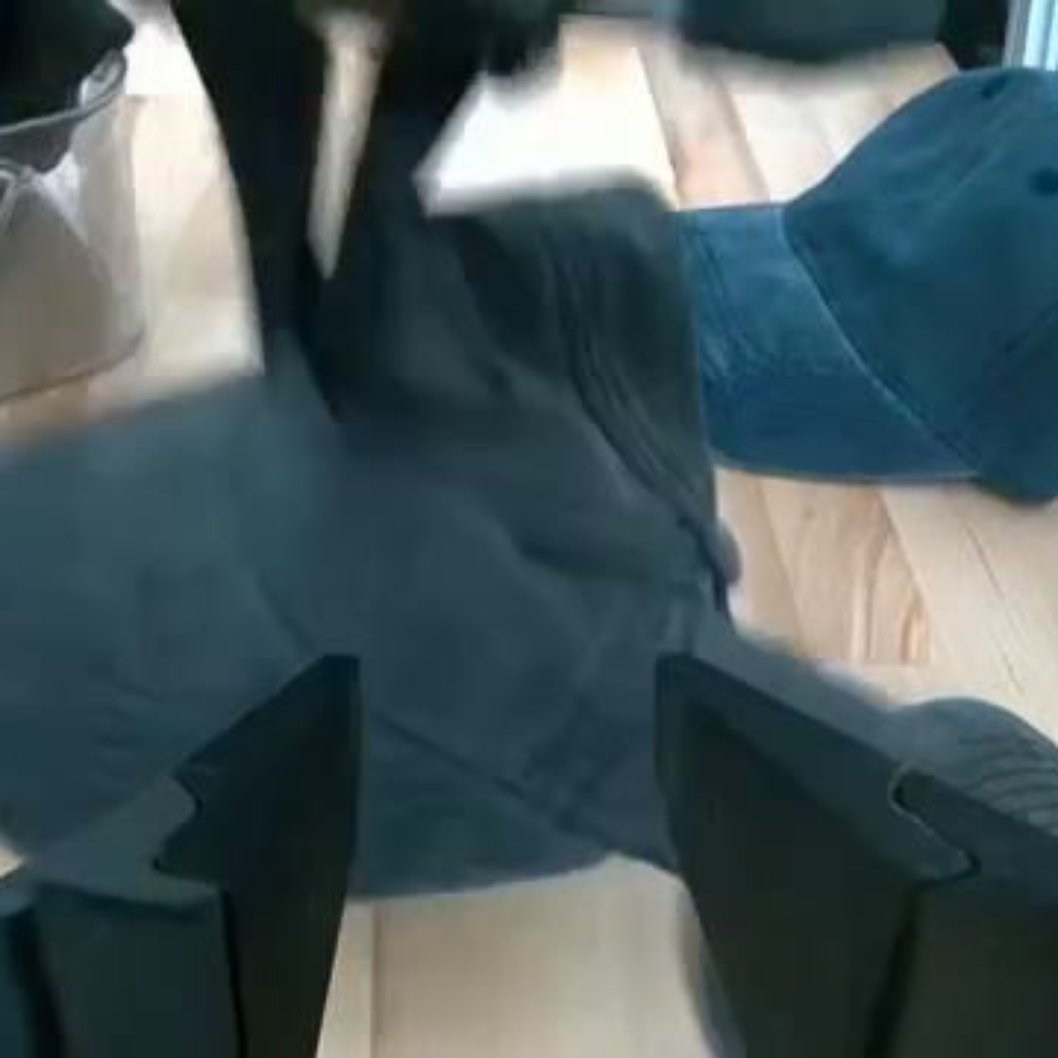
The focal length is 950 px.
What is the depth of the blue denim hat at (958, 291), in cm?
35.3
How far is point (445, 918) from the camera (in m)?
0.252
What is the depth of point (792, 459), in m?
0.352
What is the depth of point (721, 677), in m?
0.096
